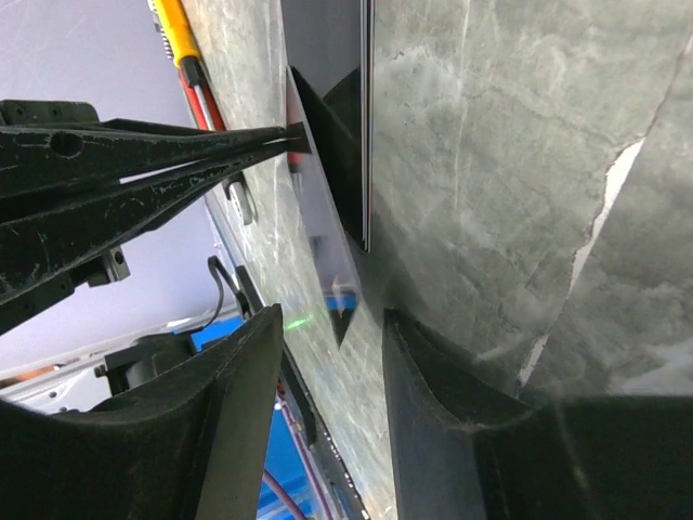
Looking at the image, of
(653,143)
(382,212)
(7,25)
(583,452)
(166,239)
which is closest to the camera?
(583,452)

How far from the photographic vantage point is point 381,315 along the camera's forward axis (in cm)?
16.3

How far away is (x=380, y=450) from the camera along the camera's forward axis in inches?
8.90

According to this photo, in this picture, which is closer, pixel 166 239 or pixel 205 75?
pixel 205 75

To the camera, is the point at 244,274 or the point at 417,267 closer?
the point at 417,267

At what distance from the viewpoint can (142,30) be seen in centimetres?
50.1

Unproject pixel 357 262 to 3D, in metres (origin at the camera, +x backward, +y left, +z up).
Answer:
(-0.166, -0.004, -0.001)

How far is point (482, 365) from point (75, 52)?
1.796 feet

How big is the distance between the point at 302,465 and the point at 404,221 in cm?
58.7

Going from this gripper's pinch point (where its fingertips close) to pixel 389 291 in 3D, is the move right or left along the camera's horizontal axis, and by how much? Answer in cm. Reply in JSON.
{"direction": "right", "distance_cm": 1.9}

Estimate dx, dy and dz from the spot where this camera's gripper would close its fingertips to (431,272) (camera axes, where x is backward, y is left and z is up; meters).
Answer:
(0.032, -0.026, 0.015)

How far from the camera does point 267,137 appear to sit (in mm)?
187

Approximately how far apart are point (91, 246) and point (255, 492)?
96 millimetres

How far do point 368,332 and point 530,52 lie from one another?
5.15 inches

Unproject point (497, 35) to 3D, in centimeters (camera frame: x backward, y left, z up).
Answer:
(-7.2, -2.3, 3.5)

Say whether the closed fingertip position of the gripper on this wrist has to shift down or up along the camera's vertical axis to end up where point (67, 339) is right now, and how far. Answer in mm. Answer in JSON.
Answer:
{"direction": "down", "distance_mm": 103}

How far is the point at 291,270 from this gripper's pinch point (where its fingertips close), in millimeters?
136

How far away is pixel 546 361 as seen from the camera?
0.286 feet

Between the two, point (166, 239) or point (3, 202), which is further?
point (166, 239)

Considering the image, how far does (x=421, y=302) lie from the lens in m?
0.129

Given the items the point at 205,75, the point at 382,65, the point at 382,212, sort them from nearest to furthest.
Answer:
the point at 382,65 → the point at 382,212 → the point at 205,75

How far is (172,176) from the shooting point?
0.169m

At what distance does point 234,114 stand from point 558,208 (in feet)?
0.816

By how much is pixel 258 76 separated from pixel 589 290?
0.584ft

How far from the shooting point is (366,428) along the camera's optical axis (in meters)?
0.241

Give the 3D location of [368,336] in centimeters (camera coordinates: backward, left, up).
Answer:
(-18.5, -0.9, -3.0)

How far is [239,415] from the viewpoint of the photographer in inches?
3.65
